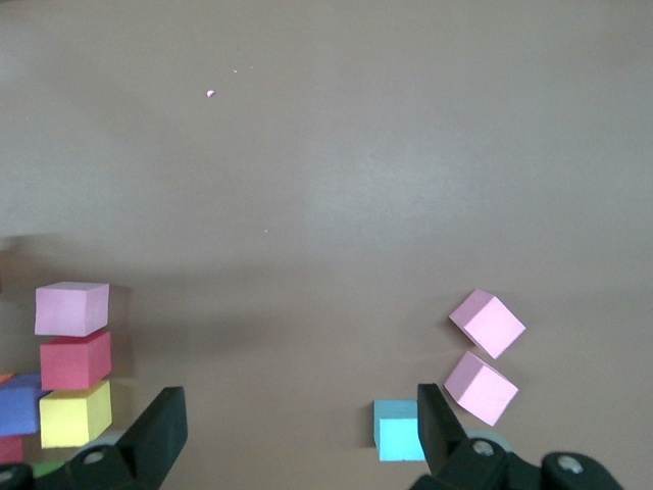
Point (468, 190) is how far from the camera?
56.4 centimeters.
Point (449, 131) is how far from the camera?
55.8 centimeters.
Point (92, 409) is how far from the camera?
51.7 centimeters.
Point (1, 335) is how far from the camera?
55.3 centimeters.
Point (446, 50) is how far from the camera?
55.1 centimeters.
